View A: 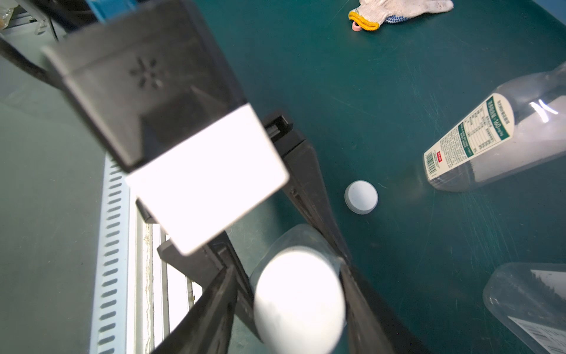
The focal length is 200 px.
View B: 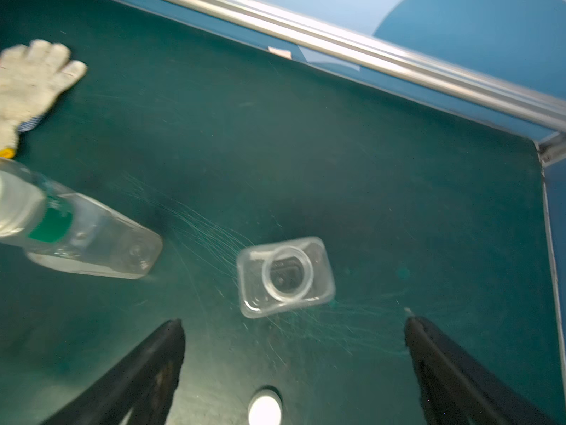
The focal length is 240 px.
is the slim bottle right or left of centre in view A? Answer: right
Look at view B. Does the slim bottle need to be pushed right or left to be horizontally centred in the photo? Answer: right
